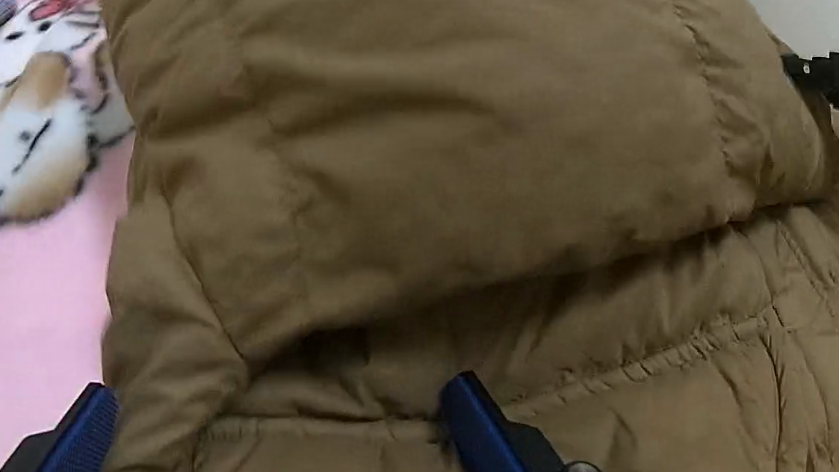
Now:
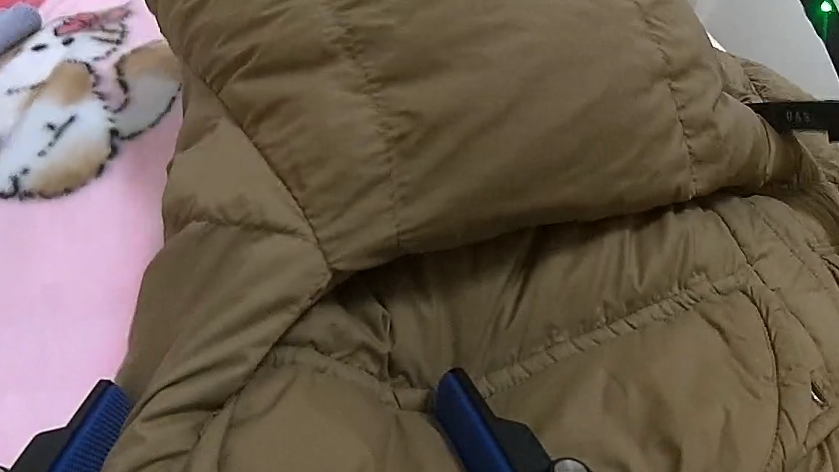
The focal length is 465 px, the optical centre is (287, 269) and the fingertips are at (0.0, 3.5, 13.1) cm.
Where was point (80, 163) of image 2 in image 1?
[57, 179]
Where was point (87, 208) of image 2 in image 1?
[66, 235]
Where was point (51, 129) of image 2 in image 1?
[26, 139]
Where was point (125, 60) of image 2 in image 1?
[103, 49]
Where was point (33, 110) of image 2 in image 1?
[8, 115]
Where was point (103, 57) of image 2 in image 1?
[81, 45]
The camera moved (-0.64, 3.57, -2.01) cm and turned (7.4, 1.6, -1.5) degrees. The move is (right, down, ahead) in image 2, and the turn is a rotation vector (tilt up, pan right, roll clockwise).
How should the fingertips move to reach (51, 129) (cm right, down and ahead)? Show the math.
In image 1: (26, 139)
Lens distortion: large, but it has little effect on this depth
With the camera's turn undone = (26, 139) rotated by (-7.4, -1.6, 1.5) degrees = (19, 194)
Shift in y = 194 - 129 = 65 px
Pixels from centre = 194 - 269 = -75 px
Depth = (focal length * move down - pixels from centre * move ahead) / shift = (465 * 3.57 - (-75) * (-2.01)) / 65 = (1660.05 - 150.75) / 65 = 1509.3 / 65 = 23.2 cm
Right of the camera ~ -13.5 cm
Down from the camera ~ -8.0 cm
Offset = (right, down, depth) - fingertips = (-13.5, -8.0, 23.2) - (0.0, 3.5, 13.1) = (-13.5, -11.5, 10.1) cm
Between the fingers? no
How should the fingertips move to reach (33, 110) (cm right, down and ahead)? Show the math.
In image 1: (8, 115)
Lens distortion: large, but it has little effect on this depth
With the camera's turn undone = (8, 115) rotated by (-7.4, -1.6, 1.5) degrees = (3, 170)
Shift in y = 170 - 110 = 60 px
Pixels from centre = 170 - 269 = -99 px
Depth = (focal length * move down - pixels from centre * move ahead) / shift = (465 * 3.57 - (-99) * (-2.01)) / 60 = (1660.05 - 198.99) / 60 = 1461.06 / 60 = 24.4 cm
Right of the camera ~ -15.7 cm
Down from the camera ~ -9.8 cm
Offset = (right, down, depth) - fingertips = (-15.7, -9.8, 24.4) - (0.0, 3.5, 13.1) = (-15.7, -13.3, 11.3) cm
Between the fingers? no
